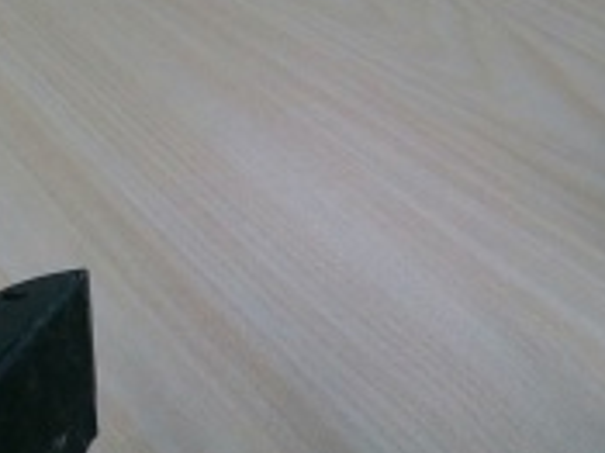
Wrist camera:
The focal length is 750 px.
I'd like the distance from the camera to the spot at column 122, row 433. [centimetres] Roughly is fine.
14
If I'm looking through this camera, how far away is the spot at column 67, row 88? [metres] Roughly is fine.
0.20
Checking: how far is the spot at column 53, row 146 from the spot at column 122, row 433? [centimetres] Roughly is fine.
8
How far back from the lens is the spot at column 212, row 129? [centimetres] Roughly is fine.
19
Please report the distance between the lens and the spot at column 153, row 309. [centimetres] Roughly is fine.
16
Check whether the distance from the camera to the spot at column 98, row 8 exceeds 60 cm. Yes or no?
No.
